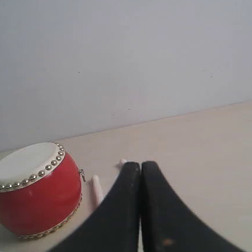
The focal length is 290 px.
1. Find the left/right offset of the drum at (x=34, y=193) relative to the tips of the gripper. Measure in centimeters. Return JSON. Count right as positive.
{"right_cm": -14.6}
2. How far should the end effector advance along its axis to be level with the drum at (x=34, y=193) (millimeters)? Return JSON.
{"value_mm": 242}
